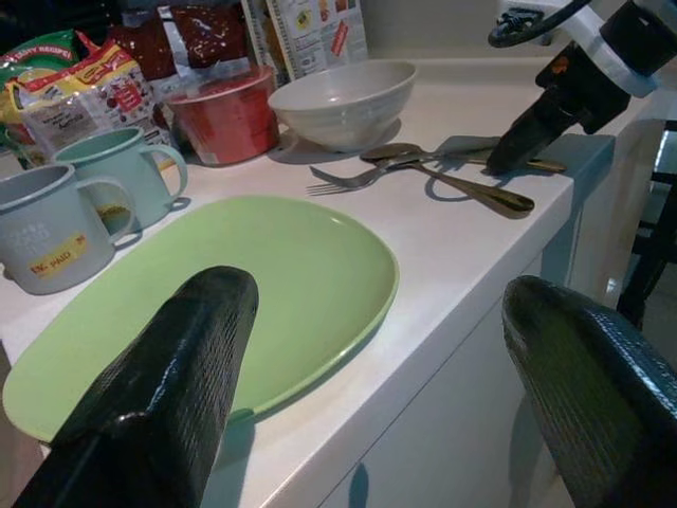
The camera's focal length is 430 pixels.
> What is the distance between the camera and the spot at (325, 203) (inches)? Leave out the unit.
14.6
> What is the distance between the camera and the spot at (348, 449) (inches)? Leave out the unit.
8.0
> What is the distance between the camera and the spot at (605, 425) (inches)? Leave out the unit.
2.5
